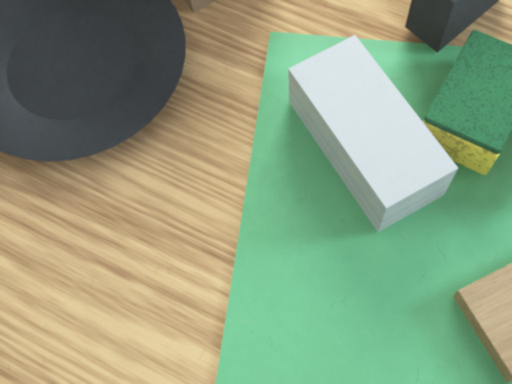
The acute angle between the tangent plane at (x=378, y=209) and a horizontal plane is 90°.
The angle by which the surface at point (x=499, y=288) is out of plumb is 90°.
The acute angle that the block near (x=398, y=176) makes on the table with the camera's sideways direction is 61°.
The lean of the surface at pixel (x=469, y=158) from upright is 0°.
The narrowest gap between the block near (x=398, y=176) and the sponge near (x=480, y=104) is 0.7 cm.
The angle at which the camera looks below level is 66°.
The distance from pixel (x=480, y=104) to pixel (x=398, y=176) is 8.5 cm.
